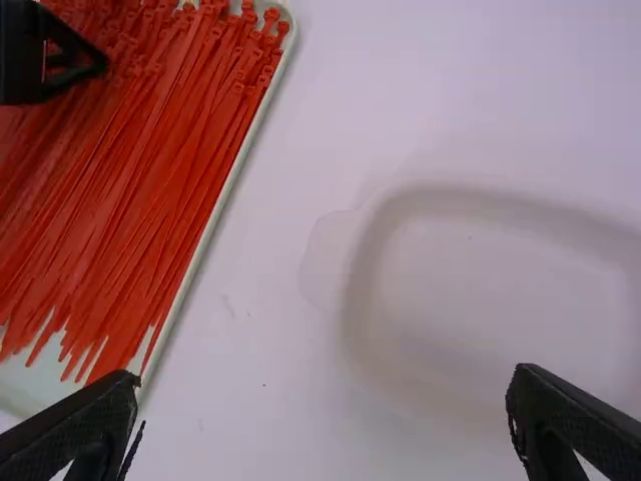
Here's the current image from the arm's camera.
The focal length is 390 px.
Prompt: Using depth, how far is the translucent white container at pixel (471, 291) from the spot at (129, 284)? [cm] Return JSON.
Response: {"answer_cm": 24.2}

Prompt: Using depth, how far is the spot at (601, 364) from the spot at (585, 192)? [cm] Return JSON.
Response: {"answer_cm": 10.9}

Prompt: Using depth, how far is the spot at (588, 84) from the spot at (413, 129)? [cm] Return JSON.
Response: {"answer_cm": 12.6}

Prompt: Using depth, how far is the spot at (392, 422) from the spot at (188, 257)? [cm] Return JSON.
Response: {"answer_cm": 17.9}

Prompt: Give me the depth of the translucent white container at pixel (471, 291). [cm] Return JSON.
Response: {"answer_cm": 25.3}

